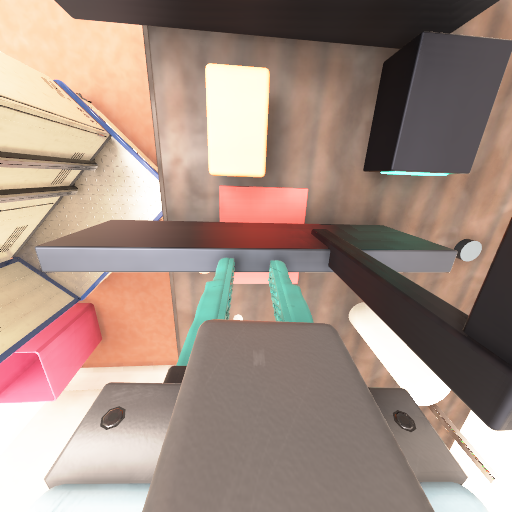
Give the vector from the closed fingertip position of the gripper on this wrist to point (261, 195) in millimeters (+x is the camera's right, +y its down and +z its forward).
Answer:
(9, -78, 77)

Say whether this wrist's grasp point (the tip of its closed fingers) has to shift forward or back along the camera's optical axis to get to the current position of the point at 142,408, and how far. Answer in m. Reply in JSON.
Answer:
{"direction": "back", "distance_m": 0.117}

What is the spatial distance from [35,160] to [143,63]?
654mm

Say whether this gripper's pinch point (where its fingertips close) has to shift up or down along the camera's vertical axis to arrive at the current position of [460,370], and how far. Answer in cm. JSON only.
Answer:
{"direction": "down", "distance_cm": 2.7}

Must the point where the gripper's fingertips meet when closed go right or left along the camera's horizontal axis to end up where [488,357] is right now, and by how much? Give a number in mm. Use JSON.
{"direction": "right", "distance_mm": 70}

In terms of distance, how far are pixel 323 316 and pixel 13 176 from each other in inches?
36.46

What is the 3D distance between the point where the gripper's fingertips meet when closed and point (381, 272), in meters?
0.087

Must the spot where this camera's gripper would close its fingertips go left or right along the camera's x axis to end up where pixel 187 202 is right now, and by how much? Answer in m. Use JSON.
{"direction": "left", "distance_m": 0.073}

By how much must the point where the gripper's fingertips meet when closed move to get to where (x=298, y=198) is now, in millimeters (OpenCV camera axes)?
(52, -75, 81)

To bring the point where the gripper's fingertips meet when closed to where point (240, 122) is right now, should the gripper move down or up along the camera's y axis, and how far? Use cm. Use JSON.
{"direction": "up", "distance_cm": 11.9}

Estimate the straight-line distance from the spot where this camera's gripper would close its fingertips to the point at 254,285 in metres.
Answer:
0.122

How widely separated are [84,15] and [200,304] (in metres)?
0.260

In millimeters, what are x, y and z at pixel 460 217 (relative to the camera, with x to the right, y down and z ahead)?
(257, -48, 276)

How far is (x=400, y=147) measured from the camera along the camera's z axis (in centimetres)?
19.5

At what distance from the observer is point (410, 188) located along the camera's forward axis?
0.259 metres

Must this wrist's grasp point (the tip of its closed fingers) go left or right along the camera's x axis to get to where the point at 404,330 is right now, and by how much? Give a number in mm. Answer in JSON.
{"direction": "right", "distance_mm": 67}

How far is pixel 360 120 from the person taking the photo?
230mm

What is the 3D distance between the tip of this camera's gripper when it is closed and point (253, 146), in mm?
104

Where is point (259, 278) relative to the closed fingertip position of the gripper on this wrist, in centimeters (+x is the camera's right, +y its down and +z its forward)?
(0.8, 1.9, 11.2)

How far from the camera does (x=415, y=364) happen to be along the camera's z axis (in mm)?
209
